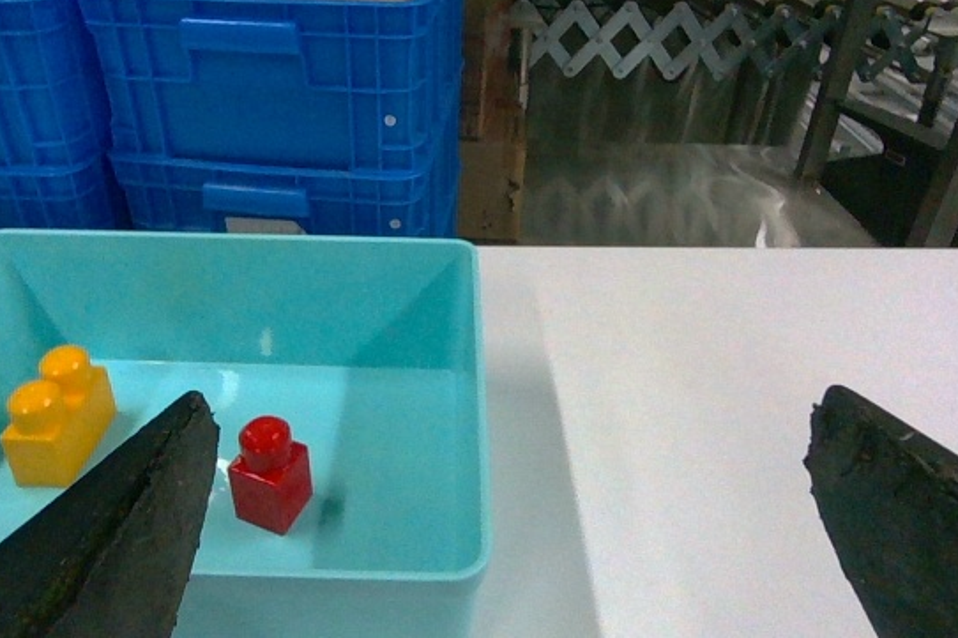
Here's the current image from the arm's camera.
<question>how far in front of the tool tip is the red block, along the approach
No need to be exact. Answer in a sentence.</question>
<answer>Along where the gripper points, the separation between its tips and the red block is 167mm.</answer>
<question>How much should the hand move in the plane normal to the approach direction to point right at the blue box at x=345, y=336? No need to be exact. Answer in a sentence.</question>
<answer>The sideways and vertical offset from the gripper's axis to the blue box at x=345, y=336 is 76mm to the left and 228mm down.</answer>
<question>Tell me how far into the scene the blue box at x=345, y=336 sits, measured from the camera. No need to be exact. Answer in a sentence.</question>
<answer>The blue box at x=345, y=336 appears at a camera distance of 472mm.</answer>
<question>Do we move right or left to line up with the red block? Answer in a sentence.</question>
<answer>The red block lies to the gripper's left.</answer>
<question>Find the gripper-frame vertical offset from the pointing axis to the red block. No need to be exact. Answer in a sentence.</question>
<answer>In the wrist camera image, the vertical offset of the red block from the gripper's pointing line is 212mm down.</answer>
